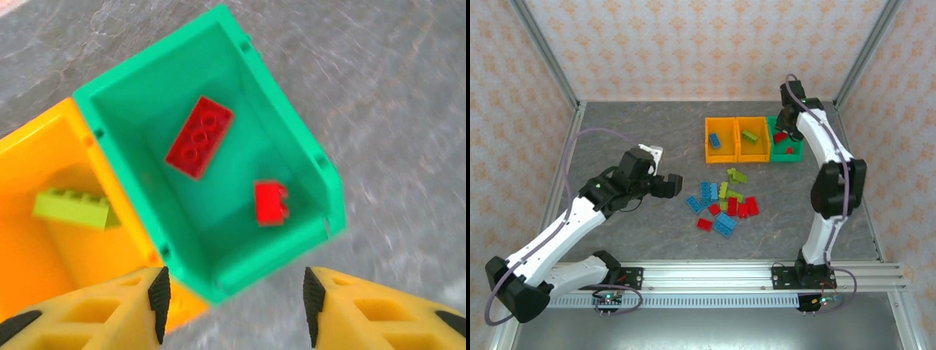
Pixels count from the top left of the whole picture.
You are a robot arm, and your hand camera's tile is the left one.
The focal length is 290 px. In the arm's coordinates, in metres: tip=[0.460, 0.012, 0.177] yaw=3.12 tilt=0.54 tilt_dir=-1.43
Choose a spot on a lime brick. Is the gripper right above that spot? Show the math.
Lime brick: at (71, 206)
Spot straight below the gripper: (253, 228)
Error right in the image ≈ -0.146 m
Error up in the image ≈ 0.018 m
Image right, in the arm's axes = (cos(yaw), sin(yaw)) = (cos(3.12), sin(3.12)) = (-1.000, 0.022)
Image up, in the arm's axes = (-sin(yaw), cos(yaw)) = (-0.022, -1.000)
Move = error right × image right + error up × image up = -0.146 × (-1.000, 0.022) + 0.018 × (-0.022, -1.000) = (0.146, -0.021) m
Target = tip + move = (0.460, 0.012) + (0.146, -0.021) = (0.606, -0.009) m
Length of the move = √(0.146² + (-0.021)²) = 0.148 m
Lined up (within 0.02 m)? 0.148 ≥ 0.02, so no
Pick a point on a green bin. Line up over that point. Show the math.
Green bin: at (240, 226)
Spot straight below the gripper: (253, 228)
Error right in the image ≈ -0.012 m
Error up in the image ≈ 0.000 m
Image right, in the arm's axes = (cos(yaw), sin(yaw)) = (cos(3.12), sin(3.12)) = (-1.000, 0.022)
Image up, in the arm's axes = (-sin(yaw), cos(yaw)) = (-0.022, -1.000)
Move = error right × image right + error up × image up = -0.012 × (-1.000, 0.022) + 0.000 × (-0.022, -1.000) = (0.012, 0.000) m
Target = tip + move = (0.460, 0.012) + (0.012, 0.000) = (0.472, 0.012) m
Length of the move = √(0.012² + 0.000²) = 0.012 m
Lined up to begin with (within 0.02 m)? 0.012 < 0.02, so yes
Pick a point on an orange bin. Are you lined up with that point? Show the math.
Orange bin: at (43, 156)
Spot straight below the gripper: (253, 228)
Error right in the image ≈ -0.161 m
Error up in the image ≈ 0.058 m
Image right, in the arm's axes = (cos(yaw), sin(yaw)) = (cos(3.12), sin(3.12)) = (-1.000, 0.022)
Image up, in the arm's axes = (-sin(yaw), cos(yaw)) = (-0.022, -1.000)
Move = error right × image right + error up × image up = -0.161 × (-1.000, 0.022) + 0.058 × (-0.022, -1.000) = (0.160, -0.062) m
Target = tip + move = (0.460, 0.012) + (0.160, -0.062) = (0.620, -0.050) m
Length of the move = √(0.160² + (-0.062)²) = 0.172 m
Lined up (within 0.02 m)? 0.172 ≥ 0.02, so no
